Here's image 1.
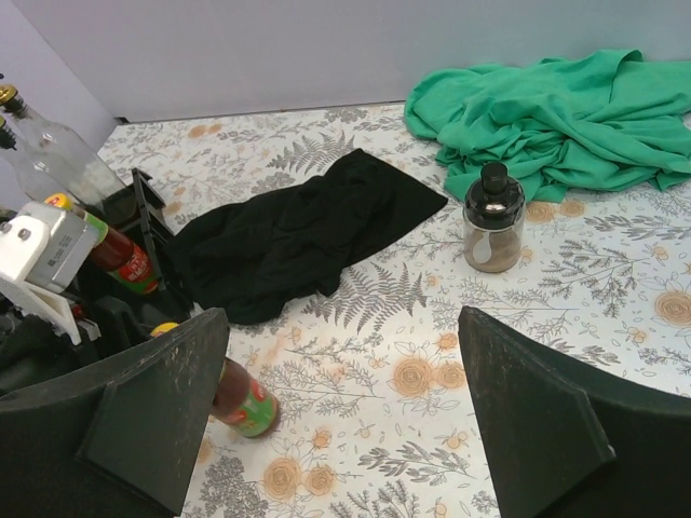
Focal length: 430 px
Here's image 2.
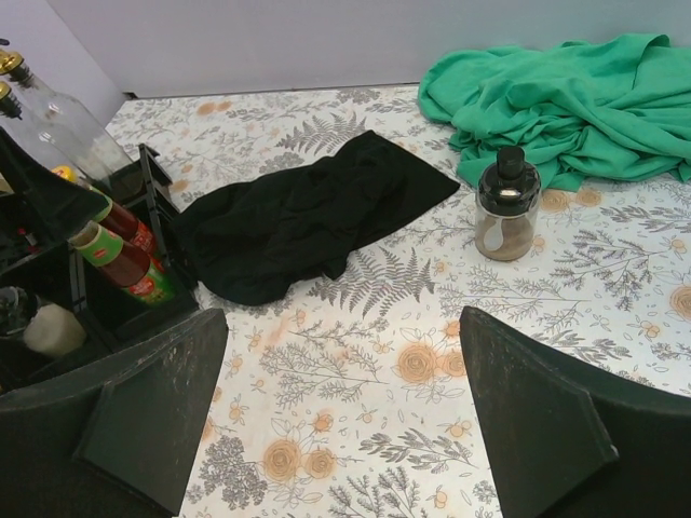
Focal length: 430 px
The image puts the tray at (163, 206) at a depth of 24 inches.
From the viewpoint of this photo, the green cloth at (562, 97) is 19 inches away.
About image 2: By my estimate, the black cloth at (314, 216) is 20 inches from the camera.
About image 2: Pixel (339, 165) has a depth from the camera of 23 inches.
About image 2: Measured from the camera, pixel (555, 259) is 19 inches away.
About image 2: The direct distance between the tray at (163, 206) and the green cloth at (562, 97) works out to 21 inches.
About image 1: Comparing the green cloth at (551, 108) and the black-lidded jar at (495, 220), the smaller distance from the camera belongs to the black-lidded jar.
